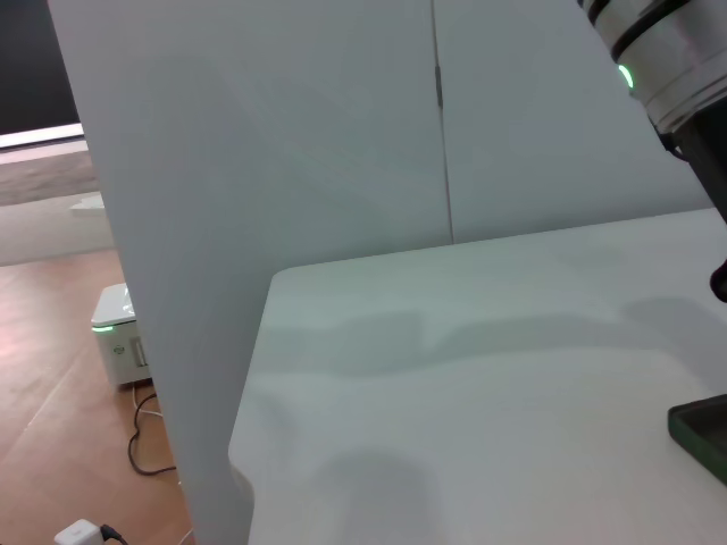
<question>Report the depth difference of the white panel at pixel <228, 228> with respect to the case at pixel <702, 437>. Report lengths in inches.</question>
<answer>About 15.2 inches.</answer>
<question>depth check: the point at <44, 50> vs the point at <286, 128>, which is farther</question>
<answer>The point at <44, 50>.</answer>
<question>What depth would a depth sensor at the camera report for the point at <440, 92> in inches?</question>
<answer>About 29.4 inches.</answer>
<question>Depth to the point at <90, 303>, please. Report lengths in inches.</question>
<answer>About 111.1 inches.</answer>
<question>Find the distance between the white panel at pixel <228, 228> and the point at <93, 135>. Report lengths in inches.</question>
<answer>About 6.7 inches.</answer>
<question>which is deeper the point at <239, 271> or the point at <7, 293></question>
<answer>The point at <7, 293>.</answer>
